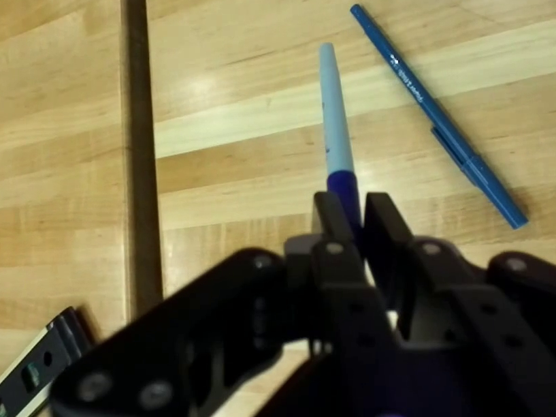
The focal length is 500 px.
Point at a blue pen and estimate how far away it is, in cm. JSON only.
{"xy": [469, 161], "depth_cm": 25.1}
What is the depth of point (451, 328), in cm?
9.9
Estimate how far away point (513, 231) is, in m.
0.247
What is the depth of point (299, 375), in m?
0.088
